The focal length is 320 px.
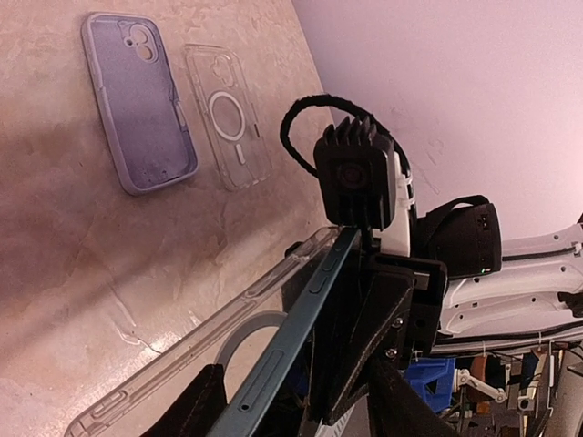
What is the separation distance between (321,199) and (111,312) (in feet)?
1.125

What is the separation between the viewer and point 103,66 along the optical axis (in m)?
0.196

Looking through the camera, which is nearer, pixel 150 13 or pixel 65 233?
pixel 65 233

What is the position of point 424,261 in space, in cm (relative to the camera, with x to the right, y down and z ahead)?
(7.7, 2.5, 17.5)

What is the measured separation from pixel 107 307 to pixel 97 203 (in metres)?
0.069

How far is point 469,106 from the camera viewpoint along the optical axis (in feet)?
1.689

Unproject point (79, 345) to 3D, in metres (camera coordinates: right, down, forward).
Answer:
(-0.131, 0.078, 0.158)

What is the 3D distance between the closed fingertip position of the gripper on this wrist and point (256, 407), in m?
0.023

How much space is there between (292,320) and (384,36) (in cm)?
60.9

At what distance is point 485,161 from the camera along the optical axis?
1.761ft

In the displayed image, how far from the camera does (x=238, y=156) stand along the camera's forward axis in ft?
1.056

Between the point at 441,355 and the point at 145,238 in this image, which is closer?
the point at 145,238

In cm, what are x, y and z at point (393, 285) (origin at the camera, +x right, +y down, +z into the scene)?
(5.2, 3.4, 16.0)

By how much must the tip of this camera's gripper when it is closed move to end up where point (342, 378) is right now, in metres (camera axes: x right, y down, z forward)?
(0.020, 0.017, 0.030)

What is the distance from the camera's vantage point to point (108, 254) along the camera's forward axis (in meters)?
0.189

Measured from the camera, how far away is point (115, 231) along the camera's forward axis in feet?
0.644

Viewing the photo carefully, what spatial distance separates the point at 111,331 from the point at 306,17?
0.669m

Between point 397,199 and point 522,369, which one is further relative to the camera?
point 522,369

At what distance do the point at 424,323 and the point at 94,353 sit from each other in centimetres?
20.3

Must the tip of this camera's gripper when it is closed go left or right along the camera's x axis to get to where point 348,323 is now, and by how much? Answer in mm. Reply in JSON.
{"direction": "right", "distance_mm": 25}

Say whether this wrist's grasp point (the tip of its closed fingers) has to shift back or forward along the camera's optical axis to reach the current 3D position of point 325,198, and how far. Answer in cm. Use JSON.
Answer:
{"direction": "forward", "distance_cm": 6.6}

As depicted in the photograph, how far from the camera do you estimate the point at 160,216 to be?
9.16 inches

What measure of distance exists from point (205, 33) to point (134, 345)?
0.312 meters

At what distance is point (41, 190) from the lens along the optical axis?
0.153m

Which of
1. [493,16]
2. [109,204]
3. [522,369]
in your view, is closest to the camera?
[109,204]

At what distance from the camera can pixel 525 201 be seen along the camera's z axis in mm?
520

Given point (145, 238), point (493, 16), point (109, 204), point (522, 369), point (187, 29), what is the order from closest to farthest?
point (109, 204) < point (145, 238) < point (187, 29) < point (493, 16) < point (522, 369)
